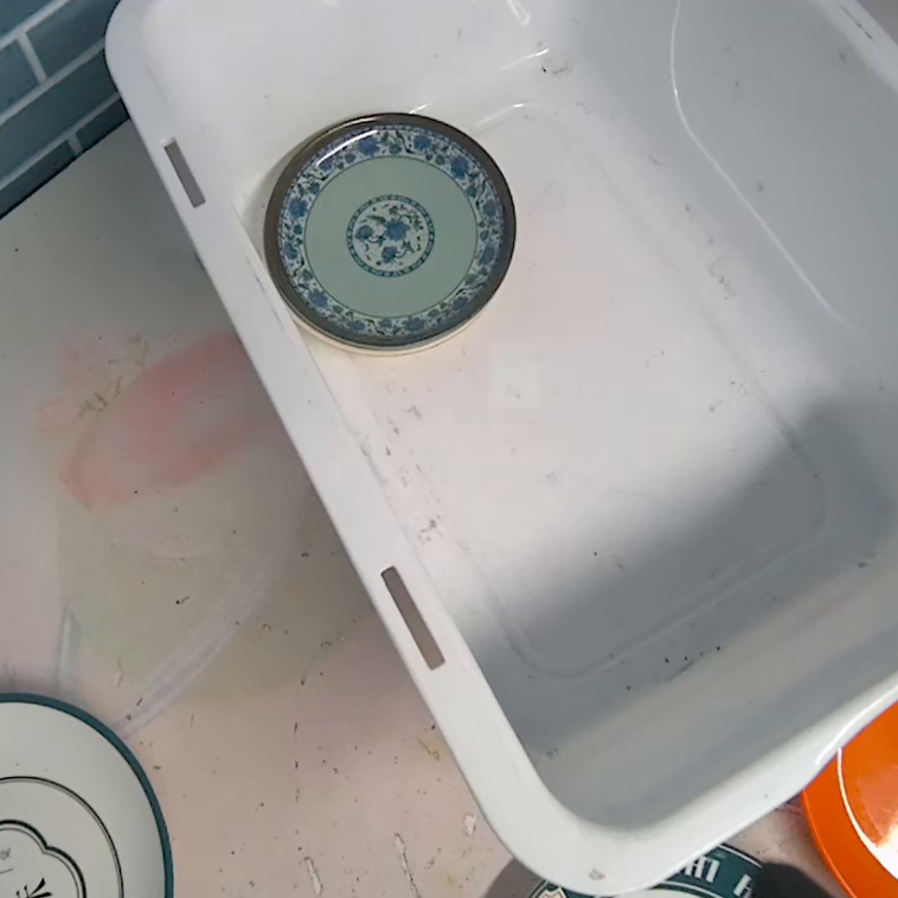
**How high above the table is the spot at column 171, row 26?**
It's 13.7 cm up.

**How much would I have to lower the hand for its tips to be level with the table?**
The drop is 33.6 cm.

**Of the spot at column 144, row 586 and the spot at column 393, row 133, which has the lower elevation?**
The spot at column 144, row 586 is lower.

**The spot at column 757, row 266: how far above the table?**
It's 2.4 cm up.

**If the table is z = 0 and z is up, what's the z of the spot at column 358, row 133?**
Its height is 3.7 cm.

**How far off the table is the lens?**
It's 44.1 cm up.

